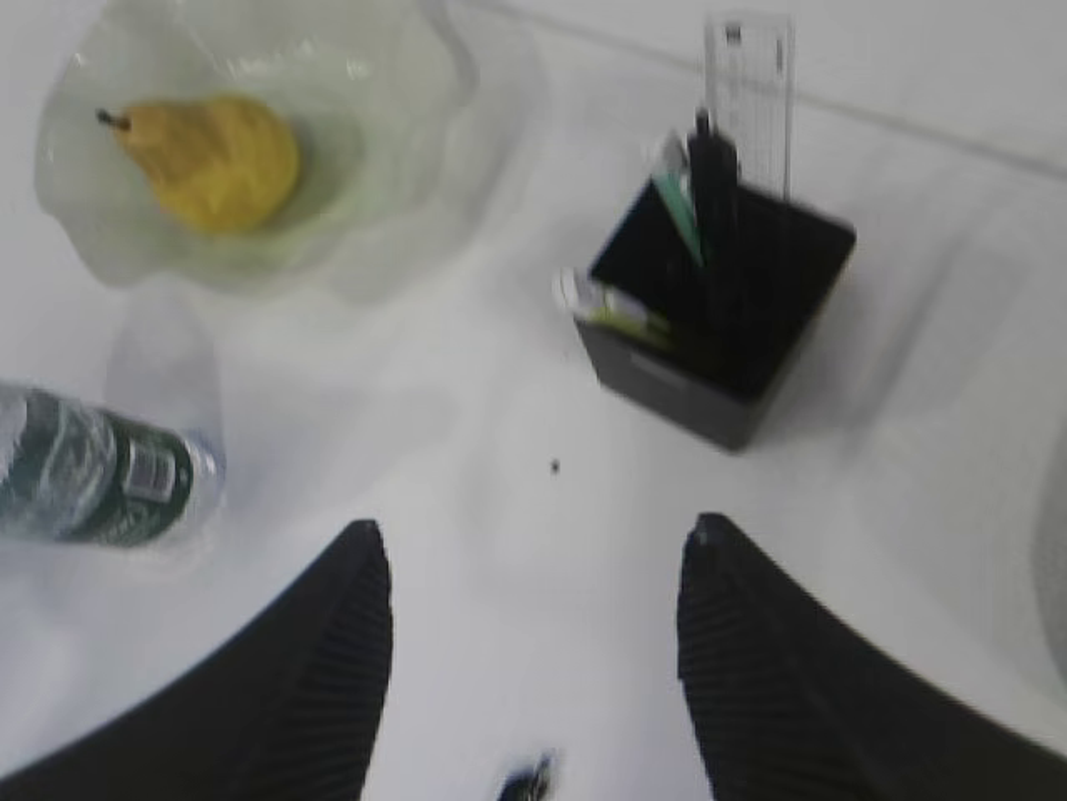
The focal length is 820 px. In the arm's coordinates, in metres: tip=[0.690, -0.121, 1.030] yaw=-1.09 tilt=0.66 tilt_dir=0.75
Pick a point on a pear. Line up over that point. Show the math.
Pear: pixel (210, 159)
Spot straight below the gripper: (634, 537)
Offset right in the picture ≈ -0.194 m
Offset up in the picture ≈ 0.181 m
Picture right, in the arm's axes = (cos(yaw), sin(yaw)) = (cos(-1.09), sin(-1.09)) = (0.462, -0.887)
Picture up, in the arm's axes = (-sin(yaw), cos(yaw)) = (0.887, 0.462)
Move = offset right × picture right + offset up × picture up = -0.194 × (0.462, -0.887) + 0.181 × (0.887, 0.462) = (0.071, 0.256) m
Target = tip + move = (0.690, -0.121) + (0.071, 0.256) = (0.761, 0.135) m
Length of the move = √(0.071² + 0.256²) = 0.266 m
Already lined up (within 0.02 m)? 0.266 ≥ 0.02, so no
